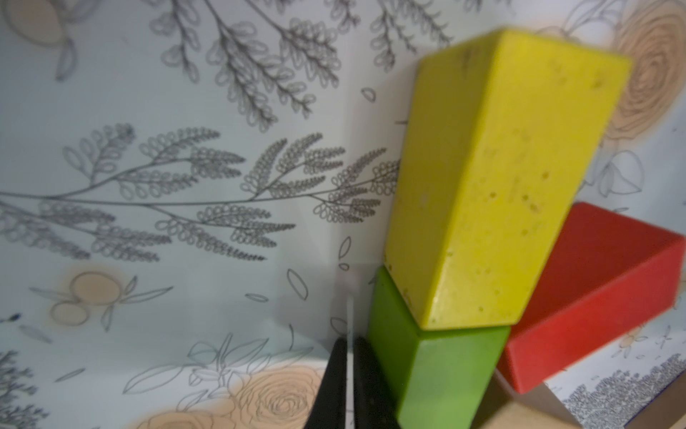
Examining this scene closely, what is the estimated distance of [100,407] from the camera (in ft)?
0.273

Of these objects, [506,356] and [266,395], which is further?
[266,395]

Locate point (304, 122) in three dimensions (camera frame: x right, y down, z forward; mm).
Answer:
(-11, -22, 63)

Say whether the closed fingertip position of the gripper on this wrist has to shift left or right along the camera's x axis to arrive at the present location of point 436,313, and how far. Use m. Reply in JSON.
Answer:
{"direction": "right", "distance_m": 0.021}

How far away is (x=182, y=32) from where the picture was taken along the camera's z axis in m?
0.052

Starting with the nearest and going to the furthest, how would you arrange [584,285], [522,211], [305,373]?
[522,211], [584,285], [305,373]

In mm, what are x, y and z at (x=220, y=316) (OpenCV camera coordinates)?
(-41, 32, 79)

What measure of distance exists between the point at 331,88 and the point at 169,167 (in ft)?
0.148

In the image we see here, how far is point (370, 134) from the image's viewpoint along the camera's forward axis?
0.222ft

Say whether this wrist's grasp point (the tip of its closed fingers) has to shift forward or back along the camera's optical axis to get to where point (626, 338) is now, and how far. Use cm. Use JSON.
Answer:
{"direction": "forward", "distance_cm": 4.5}

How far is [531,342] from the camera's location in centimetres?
7.1

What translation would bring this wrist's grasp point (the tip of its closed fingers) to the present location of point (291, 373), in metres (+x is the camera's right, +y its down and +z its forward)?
(-0.022, 0.009, 0.000)

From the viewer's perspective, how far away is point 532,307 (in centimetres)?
7.2

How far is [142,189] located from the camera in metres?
0.061

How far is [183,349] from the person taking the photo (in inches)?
3.19

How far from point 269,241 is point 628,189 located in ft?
0.459

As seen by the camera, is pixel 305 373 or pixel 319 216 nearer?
pixel 319 216

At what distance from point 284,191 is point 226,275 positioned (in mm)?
32

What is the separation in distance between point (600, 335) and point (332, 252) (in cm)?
8.9

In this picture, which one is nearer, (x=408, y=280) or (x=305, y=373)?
(x=408, y=280)

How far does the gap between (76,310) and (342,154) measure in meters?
0.087

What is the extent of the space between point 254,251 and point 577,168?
8.2cm

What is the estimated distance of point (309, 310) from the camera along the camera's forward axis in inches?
3.38

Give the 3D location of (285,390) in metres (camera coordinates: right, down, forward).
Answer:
(-0.025, 0.068, 0.098)

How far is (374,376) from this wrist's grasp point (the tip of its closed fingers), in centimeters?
2.3

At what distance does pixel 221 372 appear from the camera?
88 mm

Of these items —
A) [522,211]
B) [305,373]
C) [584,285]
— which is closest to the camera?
[522,211]
